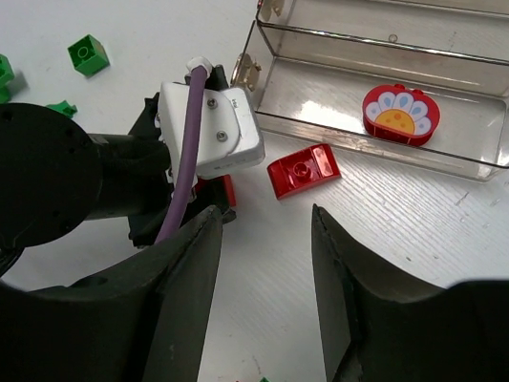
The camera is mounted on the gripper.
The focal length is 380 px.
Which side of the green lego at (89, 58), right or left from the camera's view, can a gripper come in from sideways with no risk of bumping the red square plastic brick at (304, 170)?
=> left
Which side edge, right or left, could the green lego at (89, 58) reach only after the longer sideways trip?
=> right
